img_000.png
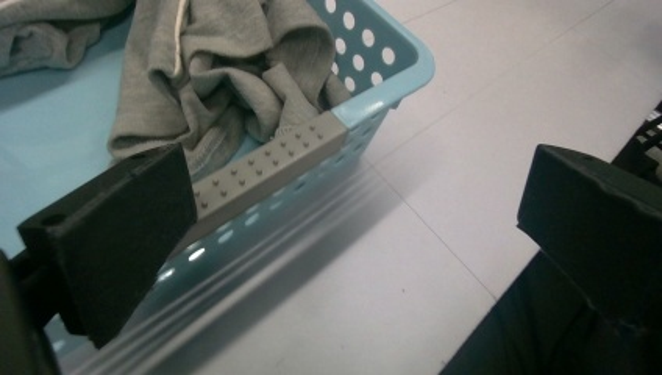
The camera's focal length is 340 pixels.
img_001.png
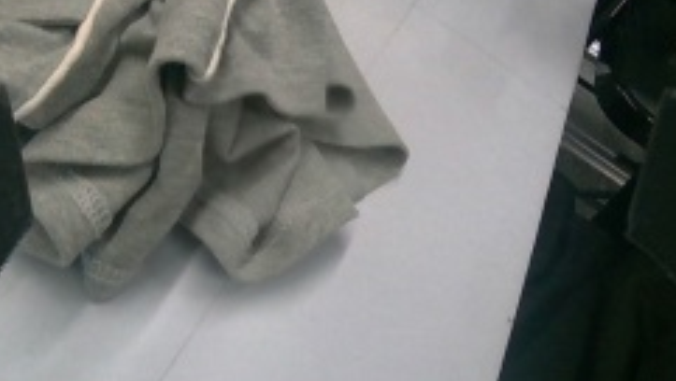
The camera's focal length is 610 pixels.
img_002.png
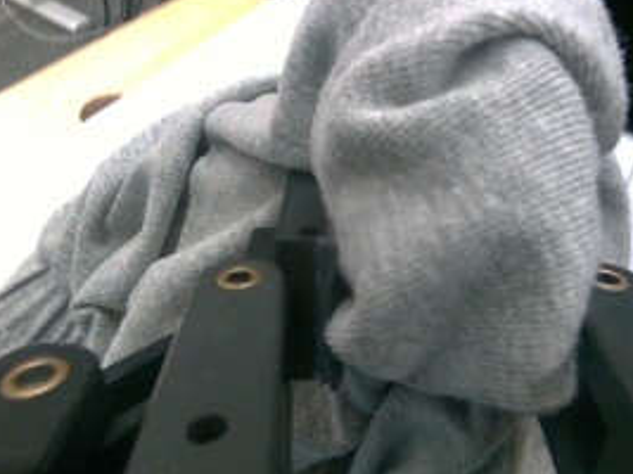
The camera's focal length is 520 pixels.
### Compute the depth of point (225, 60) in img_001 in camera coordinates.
The camera sees point (225, 60) in img_001 at a depth of 0.186 m.

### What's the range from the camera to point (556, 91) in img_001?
Point (556, 91) in img_001 lies at roughly 0.367 m from the camera.

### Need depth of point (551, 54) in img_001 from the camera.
The distance between the lens and point (551, 54) in img_001 is 0.384 m.

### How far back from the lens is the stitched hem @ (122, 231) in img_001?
The photo places the stitched hem @ (122, 231) in img_001 at a depth of 0.182 m.

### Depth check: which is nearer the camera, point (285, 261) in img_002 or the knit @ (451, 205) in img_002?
Depth-wise, of point (285, 261) in img_002 and the knit @ (451, 205) in img_002, the nearer is the knit @ (451, 205) in img_002.

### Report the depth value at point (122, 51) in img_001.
Point (122, 51) in img_001 is at a depth of 0.190 m.

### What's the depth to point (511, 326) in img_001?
The estimated depth of point (511, 326) in img_001 from the camera is 0.271 m.

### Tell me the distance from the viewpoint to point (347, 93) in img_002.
The distance from the camera to point (347, 93) in img_002 is 0.079 m.

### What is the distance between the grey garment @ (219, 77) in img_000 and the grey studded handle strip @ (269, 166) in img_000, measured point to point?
The distance from the grey garment @ (219, 77) in img_000 to the grey studded handle strip @ (269, 166) in img_000 is 0.089 m.

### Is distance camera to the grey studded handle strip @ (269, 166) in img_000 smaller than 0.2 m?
yes

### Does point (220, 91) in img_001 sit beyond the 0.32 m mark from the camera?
no

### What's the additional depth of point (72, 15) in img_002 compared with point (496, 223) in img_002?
Seen from the camera, point (72, 15) in img_002 lies further off than point (496, 223) in img_002 by about 1.808 m.

